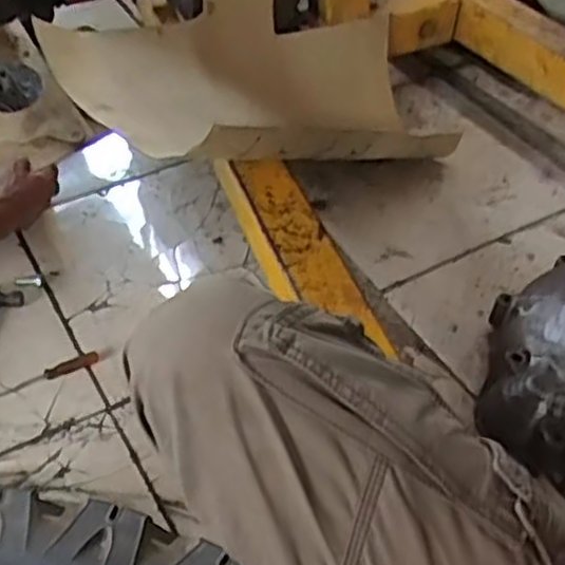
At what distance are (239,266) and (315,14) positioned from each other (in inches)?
16.14

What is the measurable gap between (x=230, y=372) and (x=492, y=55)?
0.929 meters

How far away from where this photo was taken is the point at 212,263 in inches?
43.12

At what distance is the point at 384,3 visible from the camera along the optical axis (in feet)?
3.955

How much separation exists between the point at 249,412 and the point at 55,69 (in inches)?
23.81

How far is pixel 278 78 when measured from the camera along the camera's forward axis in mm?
1137

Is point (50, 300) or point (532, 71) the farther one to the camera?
point (532, 71)

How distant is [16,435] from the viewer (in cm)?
87.0

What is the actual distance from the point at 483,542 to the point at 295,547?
103 millimetres

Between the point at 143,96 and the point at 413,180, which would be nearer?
the point at 143,96

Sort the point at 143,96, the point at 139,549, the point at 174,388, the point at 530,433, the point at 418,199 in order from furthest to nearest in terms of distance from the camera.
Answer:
the point at 418,199 > the point at 143,96 > the point at 530,433 > the point at 139,549 > the point at 174,388

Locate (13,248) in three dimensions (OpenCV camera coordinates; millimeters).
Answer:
(-384, -48, 1064)

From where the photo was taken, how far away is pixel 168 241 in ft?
3.655

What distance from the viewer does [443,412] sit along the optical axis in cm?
45.6

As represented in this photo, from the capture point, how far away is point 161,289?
1050mm

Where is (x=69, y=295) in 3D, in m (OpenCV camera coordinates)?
(-0.294, 0.018, 1.026)

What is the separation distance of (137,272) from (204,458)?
0.670 meters

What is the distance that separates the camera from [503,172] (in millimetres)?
1156

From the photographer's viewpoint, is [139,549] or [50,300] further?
[50,300]

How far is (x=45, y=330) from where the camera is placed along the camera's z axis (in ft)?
3.217

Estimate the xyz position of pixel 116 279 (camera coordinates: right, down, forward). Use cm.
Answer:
(-23.3, -0.4, 105.2)

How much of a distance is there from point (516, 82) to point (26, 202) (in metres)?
0.791

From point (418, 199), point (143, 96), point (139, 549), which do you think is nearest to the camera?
point (139, 549)
